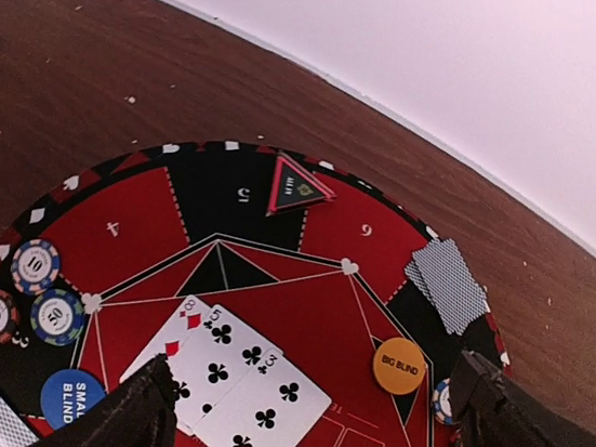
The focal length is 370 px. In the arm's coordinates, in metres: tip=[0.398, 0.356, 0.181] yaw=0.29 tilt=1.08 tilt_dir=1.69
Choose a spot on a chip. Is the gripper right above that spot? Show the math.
Chip: pixel (56, 311)
Where the gripper would land: (240, 402)
Offset right in the image ≈ -0.137 m
Offset up in the image ≈ 0.040 m
Image right, in the arm's axes = (cos(yaw), sin(yaw)) = (cos(0.29), sin(0.29)) = (0.958, 0.286)
Image up, in the arm's axes = (-sin(yaw), cos(yaw)) = (-0.286, 0.958)
Move = offset right × image right + offset up × image up = -0.137 × (0.958, 0.286) + 0.040 × (-0.286, 0.958) = (-0.143, -0.001) m
Goal = tip + move = (0.398, 0.356) + (-0.143, -0.001) = (0.255, 0.355) m
Length of the move = √((-0.143)² + (-0.001)²) = 0.143 m
Lined up (within 0.02 m)? 0.143 ≥ 0.02, so no
